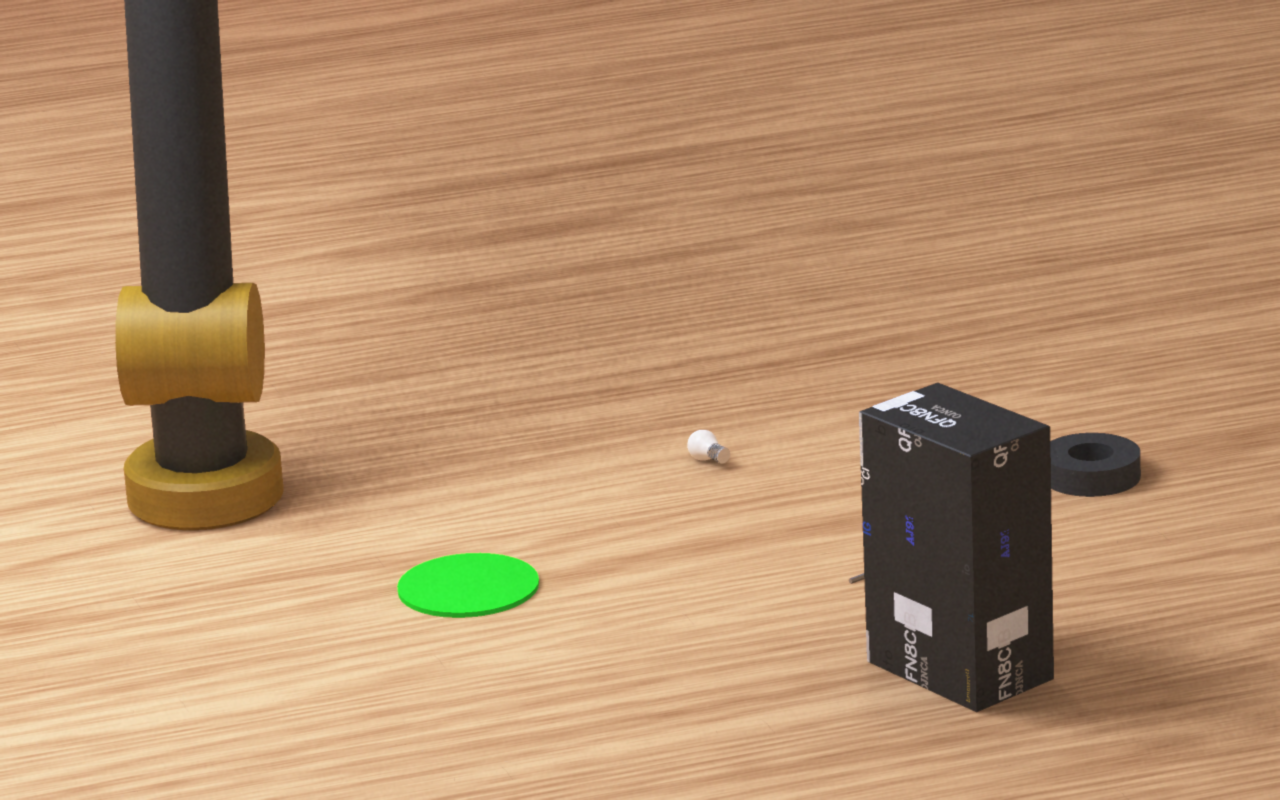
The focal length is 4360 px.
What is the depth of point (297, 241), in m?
3.559
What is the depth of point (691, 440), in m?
3.089
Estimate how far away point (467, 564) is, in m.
2.943
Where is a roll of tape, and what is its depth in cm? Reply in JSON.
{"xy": [1094, 464], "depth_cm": 300.9}
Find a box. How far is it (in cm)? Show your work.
Location: (957, 545)
Endpoints: (954, 389), (959, 704)
Size in pixels = sqrt((959 - 954)^2 + (704 - 389)^2) = 315 px
Physical size: about 19.7 cm
Distance = focal length * physical size / size in pixels = 4360 * 19.7 / 315 = 272.7 cm
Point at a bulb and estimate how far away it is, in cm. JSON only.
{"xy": [707, 447], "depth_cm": 308.1}
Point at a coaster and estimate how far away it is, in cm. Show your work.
Location: (468, 585)
Endpoints: (397, 585), (538, 585)
Size in pixels = 538 - 397 = 141 px
Physical size: about 9.5 cm
Distance = focal length * physical size / size in pixels = 4360 * 9.5 / 141 = 293.8 cm
